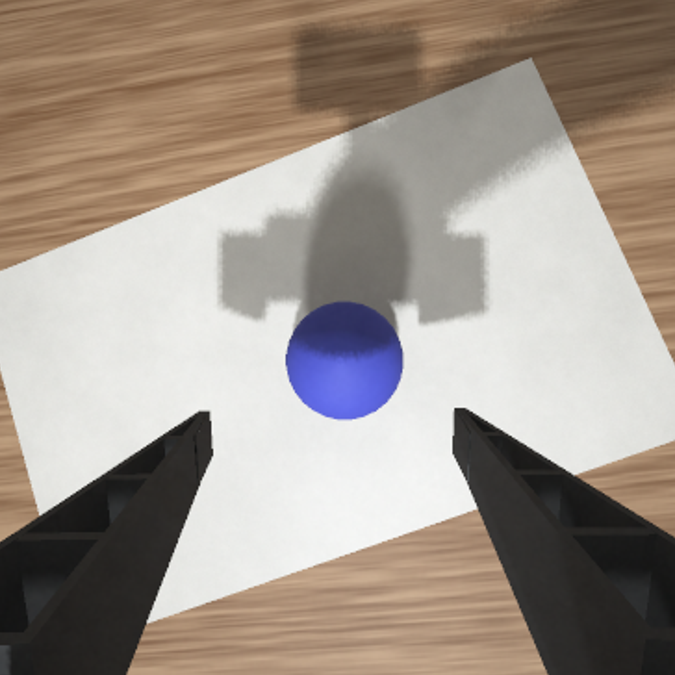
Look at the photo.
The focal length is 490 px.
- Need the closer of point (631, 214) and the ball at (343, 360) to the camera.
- the ball at (343, 360)
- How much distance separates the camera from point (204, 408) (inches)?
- roughly 10.7 inches
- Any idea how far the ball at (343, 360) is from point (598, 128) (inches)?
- roughly 7.6 inches
